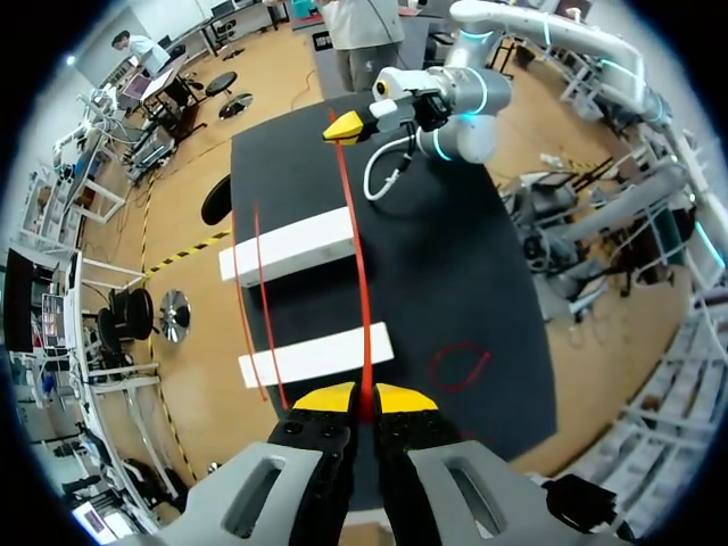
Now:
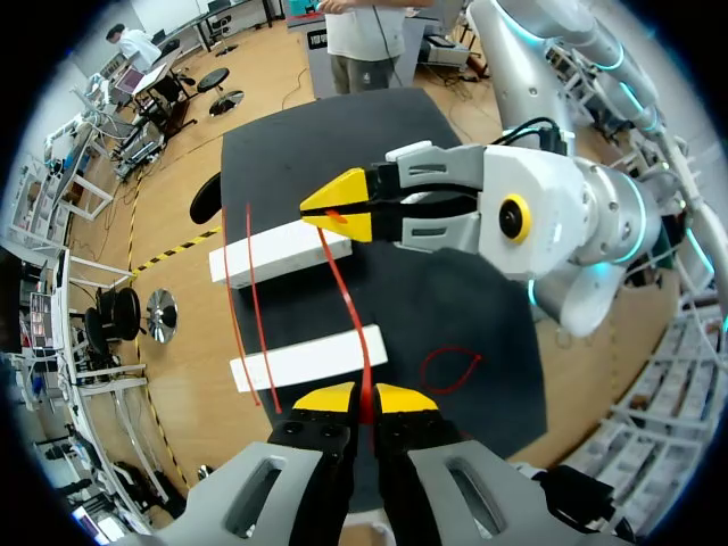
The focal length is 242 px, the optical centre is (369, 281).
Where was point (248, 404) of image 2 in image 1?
[258, 401]
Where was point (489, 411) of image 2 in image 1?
[497, 409]
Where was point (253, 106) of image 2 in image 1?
[262, 108]
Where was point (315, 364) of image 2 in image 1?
[322, 360]
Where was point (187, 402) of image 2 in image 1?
[199, 400]
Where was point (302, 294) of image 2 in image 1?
[311, 292]
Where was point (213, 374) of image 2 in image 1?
[225, 373]
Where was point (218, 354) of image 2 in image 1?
[230, 352]
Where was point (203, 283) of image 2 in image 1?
[215, 284]
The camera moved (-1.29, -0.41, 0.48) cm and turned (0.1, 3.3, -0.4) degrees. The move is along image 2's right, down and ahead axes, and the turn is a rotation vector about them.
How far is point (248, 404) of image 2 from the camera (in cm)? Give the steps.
Match in image 1: (258, 401)
Lens distortion: too large to triangulate
Depth by eye ≈ 116.5 cm
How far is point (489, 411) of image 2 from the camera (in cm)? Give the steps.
Match in image 1: (497, 409)
Lens distortion: too large to triangulate
Depth by eye ≈ 47.5 cm
